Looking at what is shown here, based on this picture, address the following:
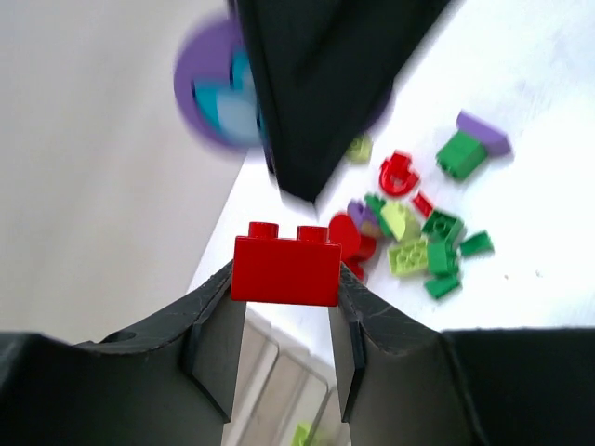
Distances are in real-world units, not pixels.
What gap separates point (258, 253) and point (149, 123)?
51.2 cm

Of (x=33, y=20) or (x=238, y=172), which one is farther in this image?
(x=238, y=172)

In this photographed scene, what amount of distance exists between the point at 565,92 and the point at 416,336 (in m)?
0.431

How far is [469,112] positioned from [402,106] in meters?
0.098

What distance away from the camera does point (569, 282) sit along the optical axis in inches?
12.65

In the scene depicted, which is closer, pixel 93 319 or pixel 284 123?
pixel 284 123

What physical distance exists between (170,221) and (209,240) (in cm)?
8.8

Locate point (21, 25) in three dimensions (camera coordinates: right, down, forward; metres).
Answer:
(-0.325, -0.237, 0.421)

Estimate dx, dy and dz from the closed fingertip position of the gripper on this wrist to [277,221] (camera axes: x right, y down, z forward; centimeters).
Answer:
(-3.0, -2.7, 43.3)

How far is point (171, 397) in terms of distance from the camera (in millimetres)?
66

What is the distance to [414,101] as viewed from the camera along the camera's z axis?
1.629 feet

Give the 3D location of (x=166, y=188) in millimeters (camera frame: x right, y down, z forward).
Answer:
(-219, -66, 595)

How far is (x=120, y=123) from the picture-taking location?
0.521 metres

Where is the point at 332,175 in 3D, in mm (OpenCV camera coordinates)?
(10, -16, 109)

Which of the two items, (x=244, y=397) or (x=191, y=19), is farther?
(x=191, y=19)

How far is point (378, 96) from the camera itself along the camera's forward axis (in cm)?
10.2

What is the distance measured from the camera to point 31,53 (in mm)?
432

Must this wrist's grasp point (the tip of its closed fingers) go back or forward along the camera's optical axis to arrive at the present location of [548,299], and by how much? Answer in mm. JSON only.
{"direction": "forward", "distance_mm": 177}

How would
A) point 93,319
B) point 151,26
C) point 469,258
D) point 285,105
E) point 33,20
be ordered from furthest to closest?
point 93,319 → point 151,26 → point 33,20 → point 469,258 → point 285,105

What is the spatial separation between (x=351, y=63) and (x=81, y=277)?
55.8cm

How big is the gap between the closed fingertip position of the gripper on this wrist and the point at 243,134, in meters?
0.060

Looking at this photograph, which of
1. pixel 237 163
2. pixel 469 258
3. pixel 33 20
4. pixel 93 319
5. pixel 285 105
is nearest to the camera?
pixel 285 105

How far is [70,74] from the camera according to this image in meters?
0.465

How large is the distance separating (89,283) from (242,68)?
54.1 cm

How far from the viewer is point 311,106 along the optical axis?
102 mm

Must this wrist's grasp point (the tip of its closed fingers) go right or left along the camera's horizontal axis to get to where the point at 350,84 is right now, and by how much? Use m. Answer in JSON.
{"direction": "right", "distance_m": 0.020}

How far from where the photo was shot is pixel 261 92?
0.099m
